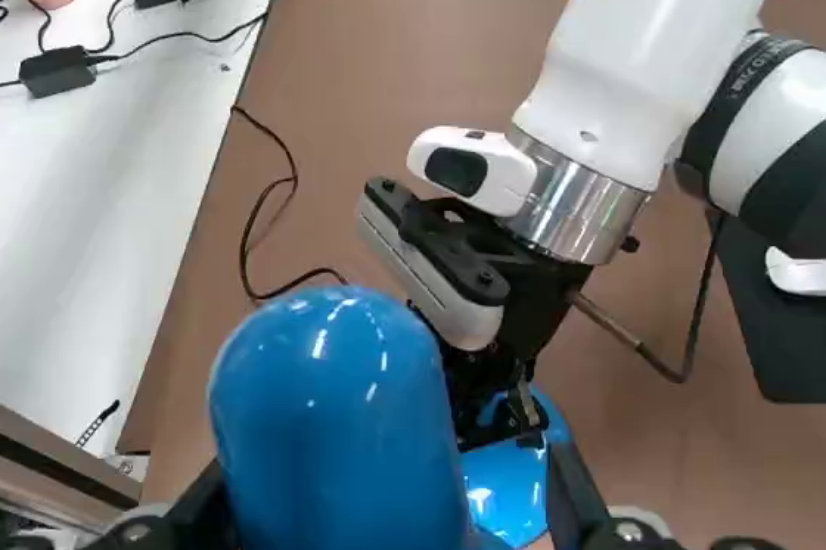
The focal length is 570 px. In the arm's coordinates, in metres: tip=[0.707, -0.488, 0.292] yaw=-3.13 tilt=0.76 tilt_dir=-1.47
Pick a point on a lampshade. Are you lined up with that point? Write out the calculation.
Lampshade: at (338, 426)
Spot straight below the gripper: (406, 457)
Offset right in the picture ≈ -0.005 m
Offset up in the picture ≈ -0.011 m (measured in the arm's xy plane; from this camera angle, the point appears above the landing spot)
Picture right, in the arm's axes = (cos(yaw), sin(yaw)) = (cos(-3.13), sin(-3.13)) = (-1.000, -0.012)
Picture up, in the arm's axes = (-sin(yaw), cos(yaw)) = (0.012, -1.000)
Move = offset right × picture right + offset up × picture up = -0.005 × (-1.000, -0.012) + (-0.011) × (0.012, -1.000) = (0.005, 0.011) m
Target = tip + move = (0.707, -0.488) + (0.005, 0.011) = (0.712, -0.477) m
Distance to move = √(0.005² + 0.011²) = 0.012 m
Lined up (within 0.02 m)? 0.012 < 0.02, so yes
